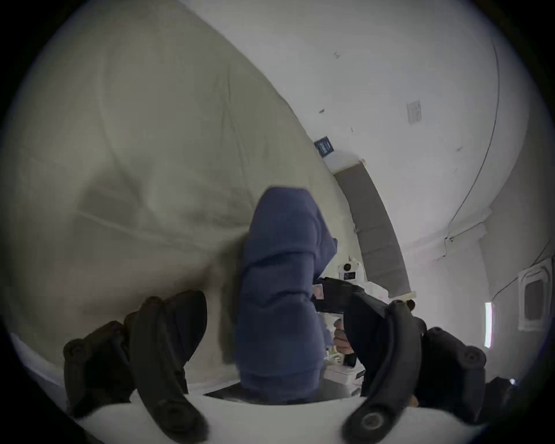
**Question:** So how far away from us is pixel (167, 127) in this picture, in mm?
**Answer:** 114 mm.

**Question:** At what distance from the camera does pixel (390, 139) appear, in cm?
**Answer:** The depth is 114.4 cm.

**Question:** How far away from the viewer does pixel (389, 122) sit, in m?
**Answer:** Estimated at 1.000 m.

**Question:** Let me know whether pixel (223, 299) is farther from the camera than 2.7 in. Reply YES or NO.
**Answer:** YES

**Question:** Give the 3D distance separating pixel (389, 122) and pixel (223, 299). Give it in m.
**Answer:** Looks like 1.598 m.

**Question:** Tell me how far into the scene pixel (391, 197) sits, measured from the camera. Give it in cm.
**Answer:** That's 190.3 cm.

